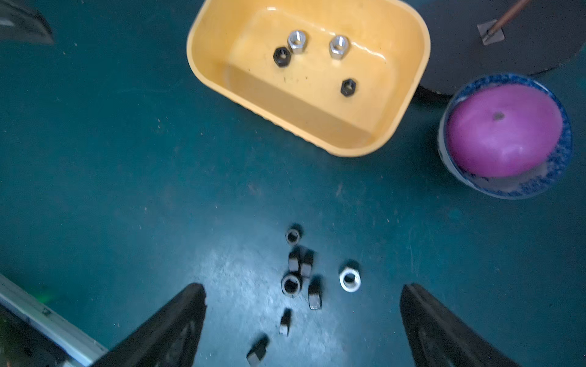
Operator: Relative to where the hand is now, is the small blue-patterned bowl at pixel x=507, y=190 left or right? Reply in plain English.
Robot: Relative to my fingers, the small blue-patterned bowl at pixel x=507, y=190 is on my right.
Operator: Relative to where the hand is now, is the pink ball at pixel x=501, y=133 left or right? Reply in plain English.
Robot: Relative to my fingers, the pink ball at pixel x=501, y=133 is on my right.
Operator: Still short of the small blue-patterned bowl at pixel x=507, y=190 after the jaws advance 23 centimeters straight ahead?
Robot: No.
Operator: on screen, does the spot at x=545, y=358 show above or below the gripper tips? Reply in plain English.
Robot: The spot at x=545, y=358 appears below the gripper tips in the picture.
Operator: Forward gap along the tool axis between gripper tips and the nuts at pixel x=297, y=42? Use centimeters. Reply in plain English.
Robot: Looking down the gripper's axis, the fingertips are behind the nuts at pixel x=297, y=42 by 27.6 centimeters.
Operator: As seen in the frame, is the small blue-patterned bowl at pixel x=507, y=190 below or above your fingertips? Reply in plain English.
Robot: In the frame, the small blue-patterned bowl at pixel x=507, y=190 is above the fingertips.
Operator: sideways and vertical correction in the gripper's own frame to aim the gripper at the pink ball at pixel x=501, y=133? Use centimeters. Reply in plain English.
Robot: The in-plane displacement from the gripper axis to the pink ball at pixel x=501, y=133 amounts to 18.0 centimeters to the right and 4.0 centimeters up.
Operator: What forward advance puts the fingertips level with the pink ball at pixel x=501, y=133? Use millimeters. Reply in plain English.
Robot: The forward offset of the pink ball at pixel x=501, y=133 from the gripper's fingertips along the gripper's axis is 121 millimeters.
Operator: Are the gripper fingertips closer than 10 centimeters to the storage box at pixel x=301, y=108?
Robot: No.
